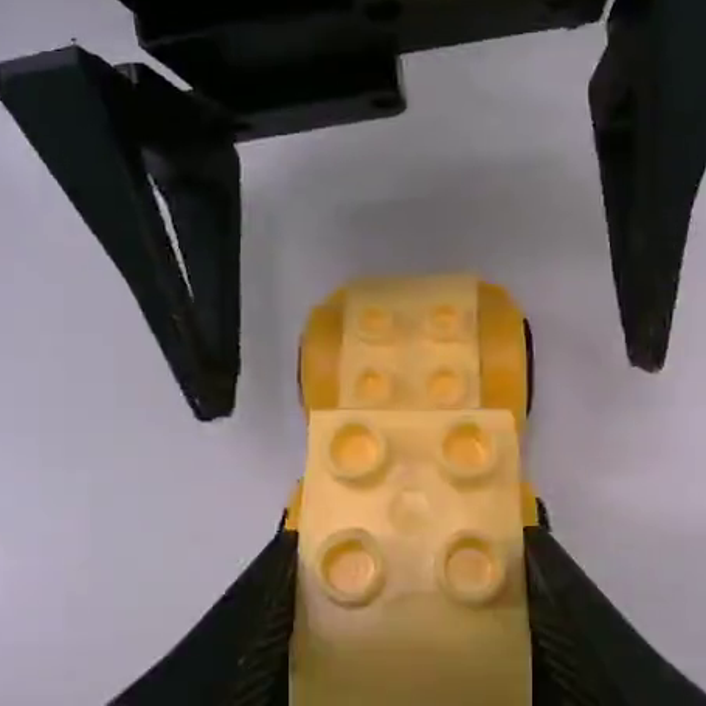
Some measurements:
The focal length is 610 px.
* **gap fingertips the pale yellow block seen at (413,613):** 0.015 metres.
